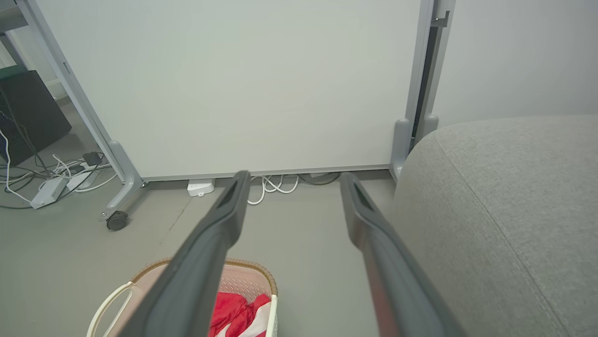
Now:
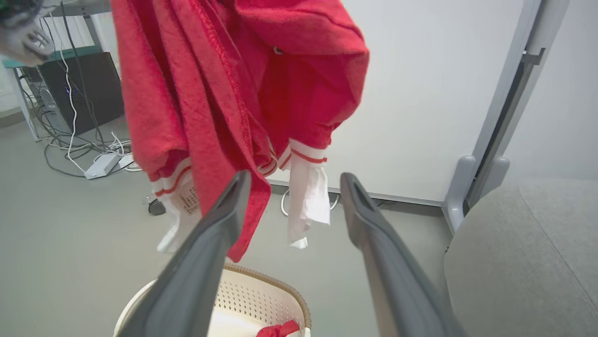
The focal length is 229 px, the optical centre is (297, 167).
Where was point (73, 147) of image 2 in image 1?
[12, 179]
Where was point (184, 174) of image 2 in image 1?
moved
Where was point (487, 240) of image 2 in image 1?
[414, 184]
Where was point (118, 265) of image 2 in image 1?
[84, 286]
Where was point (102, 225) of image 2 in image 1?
[60, 252]
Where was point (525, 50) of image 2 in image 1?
[433, 17]
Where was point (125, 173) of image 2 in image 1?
[75, 195]
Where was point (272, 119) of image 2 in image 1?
moved
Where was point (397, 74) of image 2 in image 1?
[327, 51]
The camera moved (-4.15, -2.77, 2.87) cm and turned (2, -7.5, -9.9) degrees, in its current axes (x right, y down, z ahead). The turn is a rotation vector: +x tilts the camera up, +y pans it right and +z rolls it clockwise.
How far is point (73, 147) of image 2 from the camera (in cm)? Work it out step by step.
In image 1: (12, 179)
Lens distortion: too large to triangulate
Estimated depth ~ 131.3 cm
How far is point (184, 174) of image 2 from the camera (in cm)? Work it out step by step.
In image 1: it moved, so can't triangulate
Estimated depth ~ 14.0 cm
